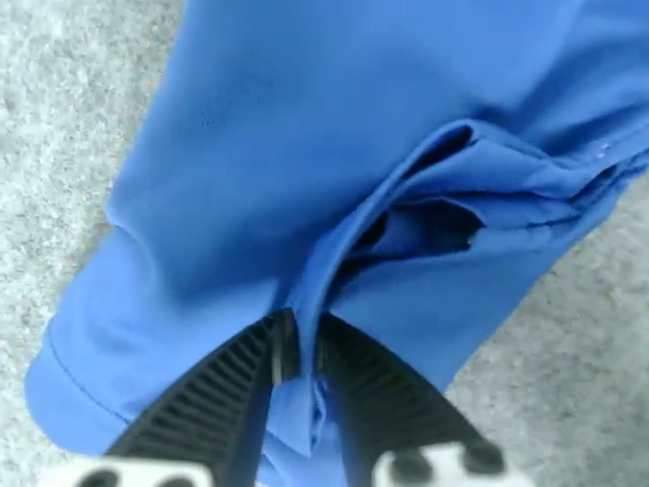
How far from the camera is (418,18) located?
121 millimetres

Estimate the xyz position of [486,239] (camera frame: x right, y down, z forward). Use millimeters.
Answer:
(45, -1, 126)

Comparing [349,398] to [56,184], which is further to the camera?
[56,184]

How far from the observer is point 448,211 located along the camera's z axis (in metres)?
0.132

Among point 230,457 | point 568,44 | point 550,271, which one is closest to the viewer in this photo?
point 230,457

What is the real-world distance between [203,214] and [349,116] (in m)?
0.050

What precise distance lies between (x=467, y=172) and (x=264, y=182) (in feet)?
0.187

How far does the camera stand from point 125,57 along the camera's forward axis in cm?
14.6

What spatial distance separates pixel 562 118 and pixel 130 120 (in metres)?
0.131

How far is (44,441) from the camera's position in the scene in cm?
19.1

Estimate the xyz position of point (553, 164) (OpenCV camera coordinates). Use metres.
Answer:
(0.061, -0.021, 0.121)

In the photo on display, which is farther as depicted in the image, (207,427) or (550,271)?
(550,271)

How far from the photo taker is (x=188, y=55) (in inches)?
4.69

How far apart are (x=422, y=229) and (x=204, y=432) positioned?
3.19 inches

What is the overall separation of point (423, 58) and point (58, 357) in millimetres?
134

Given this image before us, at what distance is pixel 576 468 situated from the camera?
15.8 cm

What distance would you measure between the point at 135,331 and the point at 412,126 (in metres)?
0.099

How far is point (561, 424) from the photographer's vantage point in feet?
0.508

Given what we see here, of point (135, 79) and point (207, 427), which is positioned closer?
point (207, 427)

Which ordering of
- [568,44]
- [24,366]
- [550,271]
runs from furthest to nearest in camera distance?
[24,366] → [550,271] → [568,44]

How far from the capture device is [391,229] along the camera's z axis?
13.4 cm

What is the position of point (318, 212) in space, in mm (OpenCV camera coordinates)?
(-1, -10, 137)

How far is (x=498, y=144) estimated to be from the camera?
0.389 ft
